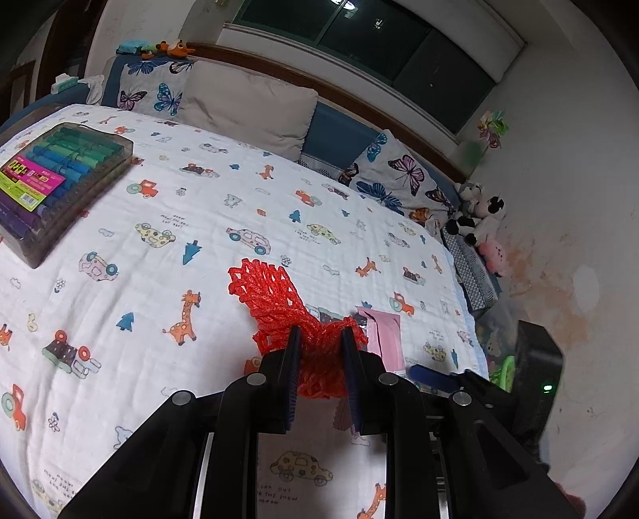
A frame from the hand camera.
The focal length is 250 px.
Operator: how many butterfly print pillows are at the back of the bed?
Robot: two
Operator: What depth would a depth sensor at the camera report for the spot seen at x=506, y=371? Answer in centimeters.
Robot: 31.6
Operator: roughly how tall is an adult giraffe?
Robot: about 5 metres
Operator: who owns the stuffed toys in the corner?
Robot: can't tell from the photo
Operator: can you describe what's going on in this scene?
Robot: a black gripper is reaching over a bed covered in a white sheet printed with little cars and animals, with a bunch of red netting near its jaws. there's a case of markers on the left and pillows along the back. a dark window is above, and some soft toys sit in the corner by a stained wall.
